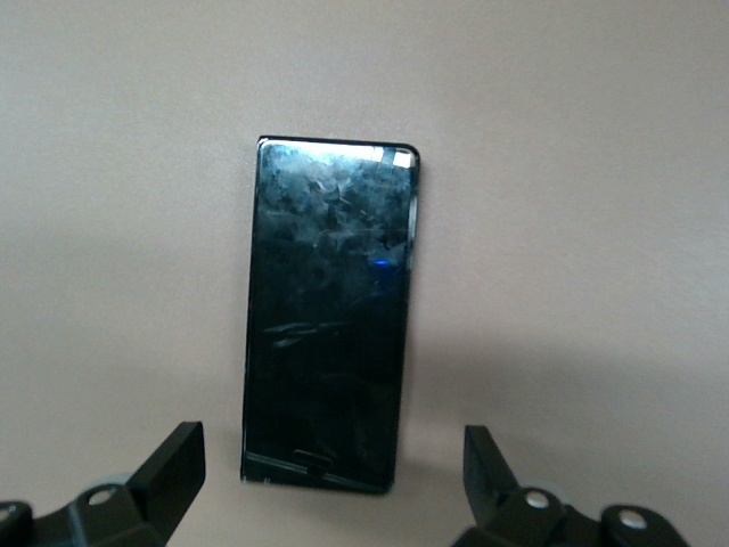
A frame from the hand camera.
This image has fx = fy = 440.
To fit around the slab phone, the fingers should spread 7.0 cm.
Seen from the camera, the slab phone lies at a depth of 19.2 cm.
The length of the slab phone is about 15.2 cm.
